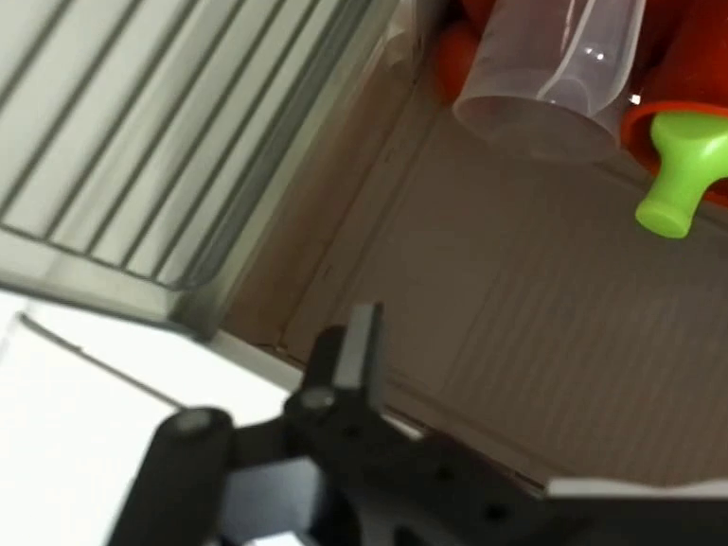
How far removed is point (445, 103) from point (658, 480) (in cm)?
28.3

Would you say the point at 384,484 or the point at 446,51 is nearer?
the point at 384,484

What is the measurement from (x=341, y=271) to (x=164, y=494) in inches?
14.52

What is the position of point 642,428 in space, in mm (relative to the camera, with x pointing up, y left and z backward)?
(-100, -179, -433)

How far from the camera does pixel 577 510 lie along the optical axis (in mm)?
85

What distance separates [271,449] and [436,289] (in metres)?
0.350

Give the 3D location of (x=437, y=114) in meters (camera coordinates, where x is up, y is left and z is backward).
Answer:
(0.108, -0.051, -0.468)

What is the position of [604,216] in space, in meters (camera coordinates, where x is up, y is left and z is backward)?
(0.038, -0.163, -0.454)

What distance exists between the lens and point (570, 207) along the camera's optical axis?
0.457 metres

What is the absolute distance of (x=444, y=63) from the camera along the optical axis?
0.432 metres

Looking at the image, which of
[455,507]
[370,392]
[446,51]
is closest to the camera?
[455,507]

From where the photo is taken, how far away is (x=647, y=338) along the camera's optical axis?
1.449 feet

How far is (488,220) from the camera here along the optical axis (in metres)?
0.461

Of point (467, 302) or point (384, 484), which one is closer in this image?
point (384, 484)

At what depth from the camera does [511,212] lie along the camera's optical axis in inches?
18.11

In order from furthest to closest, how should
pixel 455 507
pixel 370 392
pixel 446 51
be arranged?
1. pixel 446 51
2. pixel 370 392
3. pixel 455 507

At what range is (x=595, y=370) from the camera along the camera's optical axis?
44.2cm

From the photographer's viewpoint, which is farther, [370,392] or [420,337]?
[420,337]

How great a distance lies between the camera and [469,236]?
0.461 metres

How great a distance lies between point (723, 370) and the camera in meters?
0.432

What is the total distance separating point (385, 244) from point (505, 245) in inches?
3.15

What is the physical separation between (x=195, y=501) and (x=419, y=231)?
1.240 ft
